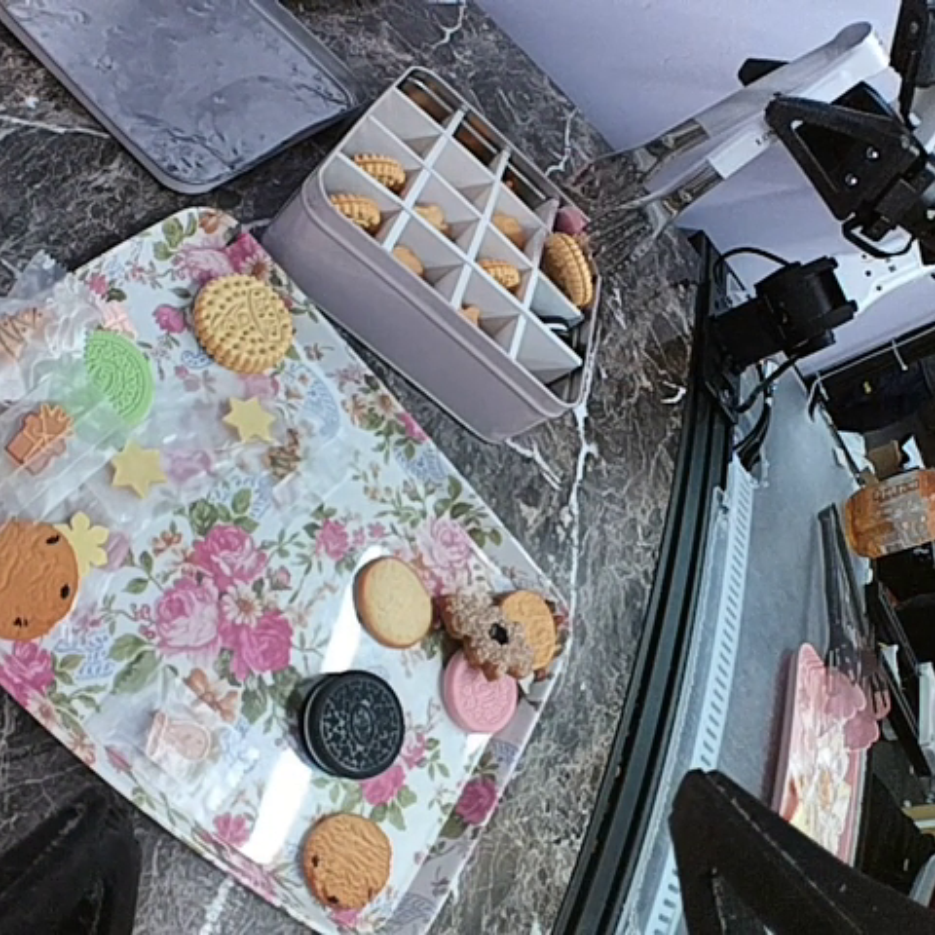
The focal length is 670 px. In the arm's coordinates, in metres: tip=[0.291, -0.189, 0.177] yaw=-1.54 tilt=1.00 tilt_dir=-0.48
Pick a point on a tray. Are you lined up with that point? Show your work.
Tray: at (402, 501)
Going straight down, the gripper lands at: (138, 771)
Offset right in the picture ~ 0.119 m
Offset up in the picture ~ 0.128 m
Picture right, in the arm's axes = (cos(yaw), sin(yaw)) = (cos(-1.54), sin(-1.54)) = (0.031, -1.000)
Picture up, in the arm's axes = (-sin(yaw), cos(yaw)) = (1.000, 0.031)
Move = offset right * picture right + offset up * picture up = 0.119 * (0.031, -1.000) + 0.128 * (1.000, 0.031) = (0.132, -0.115) m
Target = tip + move = (0.291, -0.189) + (0.132, -0.115) = (0.423, -0.304) m
Length of the move = sqrt(0.132**2 + (-0.115)**2) = 0.175 m
Lined up (within 0.02 m)? 0.175 >= 0.02, so no
